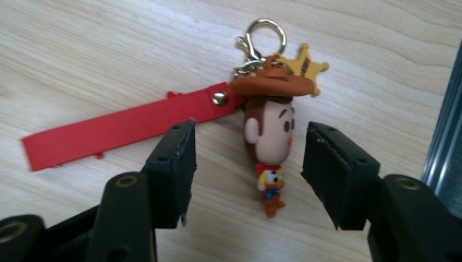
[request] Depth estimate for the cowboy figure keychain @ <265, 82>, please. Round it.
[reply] Approximately 8 cm.
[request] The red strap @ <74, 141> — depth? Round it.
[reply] Approximately 11 cm.
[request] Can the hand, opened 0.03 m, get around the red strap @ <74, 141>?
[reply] Yes.
